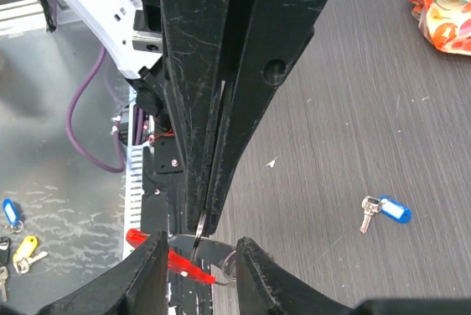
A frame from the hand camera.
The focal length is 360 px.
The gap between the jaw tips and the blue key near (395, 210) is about 417 millimetres.
